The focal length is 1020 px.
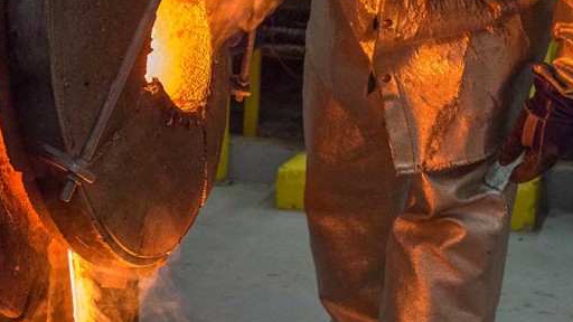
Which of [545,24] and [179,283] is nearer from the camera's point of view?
[545,24]

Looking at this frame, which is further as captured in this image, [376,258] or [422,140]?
[376,258]

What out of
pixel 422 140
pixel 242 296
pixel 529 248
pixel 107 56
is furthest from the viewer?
pixel 529 248

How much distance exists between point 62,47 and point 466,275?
837 millimetres

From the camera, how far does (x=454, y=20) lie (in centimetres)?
177

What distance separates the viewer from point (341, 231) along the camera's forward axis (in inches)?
85.2

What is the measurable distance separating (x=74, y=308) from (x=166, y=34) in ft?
1.62

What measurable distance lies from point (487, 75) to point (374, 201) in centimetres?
44

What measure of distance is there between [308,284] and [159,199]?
1.66 metres

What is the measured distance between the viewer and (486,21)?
1779 mm

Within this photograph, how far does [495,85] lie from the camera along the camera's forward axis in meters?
1.80

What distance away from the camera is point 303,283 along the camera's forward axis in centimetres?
324

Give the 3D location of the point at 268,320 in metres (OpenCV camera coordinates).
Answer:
(-0.05, 0.45, 2.91)

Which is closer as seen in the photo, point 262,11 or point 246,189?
point 262,11

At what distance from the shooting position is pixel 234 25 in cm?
191

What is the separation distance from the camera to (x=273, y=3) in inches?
84.0

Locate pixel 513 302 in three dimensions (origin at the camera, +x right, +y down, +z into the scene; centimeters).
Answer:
(68, 43, 311)

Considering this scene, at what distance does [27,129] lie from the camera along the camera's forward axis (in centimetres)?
137

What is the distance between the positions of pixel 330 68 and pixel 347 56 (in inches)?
2.5

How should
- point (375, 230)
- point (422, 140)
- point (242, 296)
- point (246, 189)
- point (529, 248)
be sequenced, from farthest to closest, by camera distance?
point (246, 189) → point (529, 248) → point (242, 296) → point (375, 230) → point (422, 140)

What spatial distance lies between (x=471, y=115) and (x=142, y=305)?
1.45 meters

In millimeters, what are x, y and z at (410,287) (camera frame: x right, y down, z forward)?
(220, 226, 1829)

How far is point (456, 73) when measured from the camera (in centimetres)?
178
